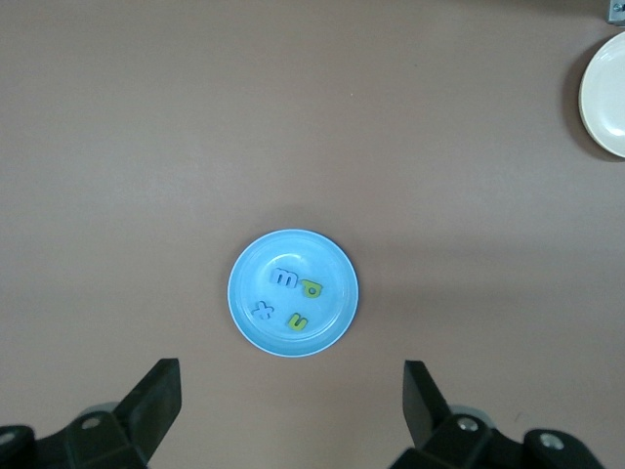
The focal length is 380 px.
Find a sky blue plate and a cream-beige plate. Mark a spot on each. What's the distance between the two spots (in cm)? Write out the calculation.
Sky blue plate: pixel (312, 253), depth ≈ 59.8 cm
Cream-beige plate: pixel (606, 98), depth ≈ 59.6 cm
Gap across the image ≈ 52.8 cm
Depth gap = 59.8 - 59.6 = 0.2 cm
Distance = sqrt(gap across the image^2 + depth gap^2) = sqrt(52.8^2 + 0.2^2) = 52.8 cm
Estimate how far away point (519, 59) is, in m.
0.597
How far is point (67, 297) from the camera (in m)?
0.591
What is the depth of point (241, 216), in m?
0.594
